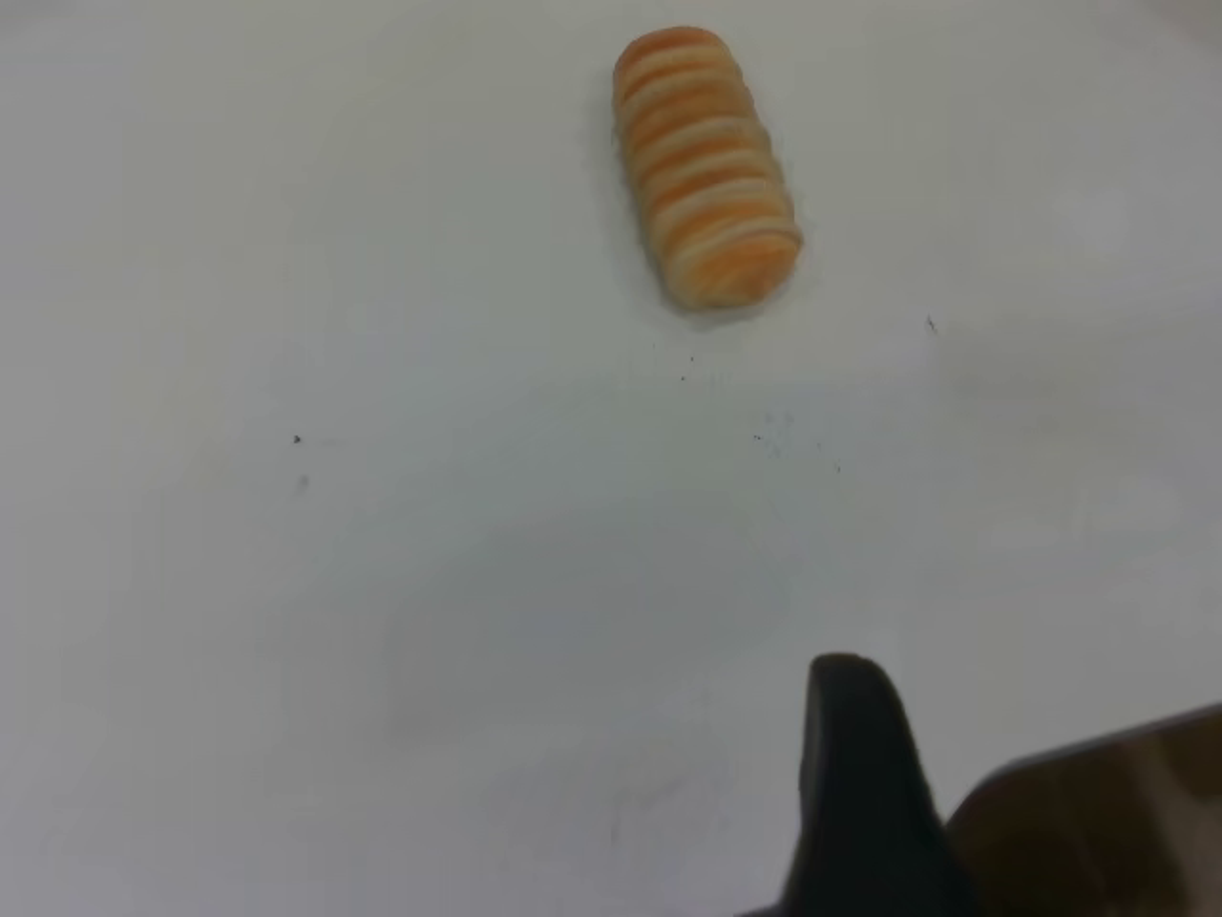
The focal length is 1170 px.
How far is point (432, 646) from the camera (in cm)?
45.0
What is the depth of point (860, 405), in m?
0.486
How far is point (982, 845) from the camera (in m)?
0.411
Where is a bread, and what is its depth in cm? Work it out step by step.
Location: (715, 205)
Endpoints: (634, 190), (770, 145)
Size in the image = √((770 - 634)² + (190 - 145)²) = 143 px
Physical size ≈ 6.2 cm
Depth = focal length × physical size / size in the image = 1170 × 6.2 / 143 = 50.7 cm
